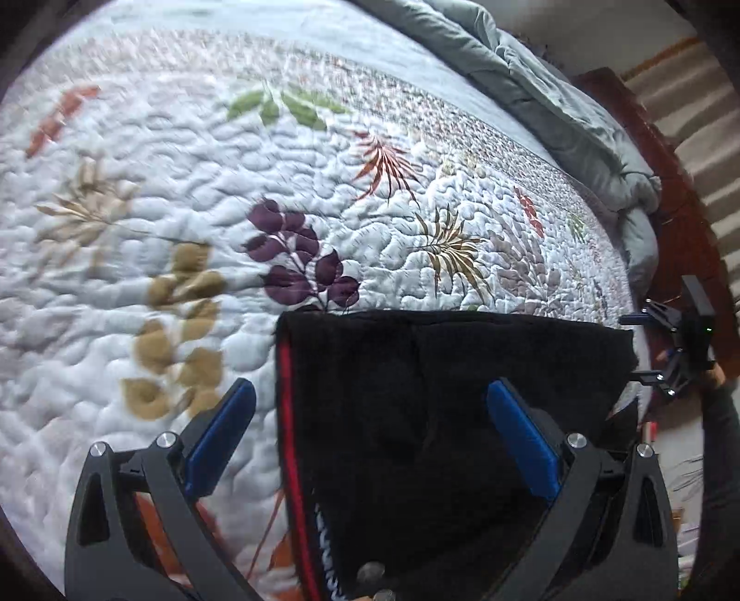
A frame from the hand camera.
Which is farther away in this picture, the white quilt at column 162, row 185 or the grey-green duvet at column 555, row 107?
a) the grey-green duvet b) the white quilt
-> a)
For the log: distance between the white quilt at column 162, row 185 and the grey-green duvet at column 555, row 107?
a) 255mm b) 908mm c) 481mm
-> b)
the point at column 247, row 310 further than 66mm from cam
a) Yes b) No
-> a)
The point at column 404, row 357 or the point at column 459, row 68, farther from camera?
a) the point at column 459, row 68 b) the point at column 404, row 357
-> a)
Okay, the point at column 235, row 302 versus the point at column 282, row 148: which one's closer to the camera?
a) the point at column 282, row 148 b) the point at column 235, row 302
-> b)
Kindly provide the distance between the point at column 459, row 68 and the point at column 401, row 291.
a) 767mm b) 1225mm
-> a)
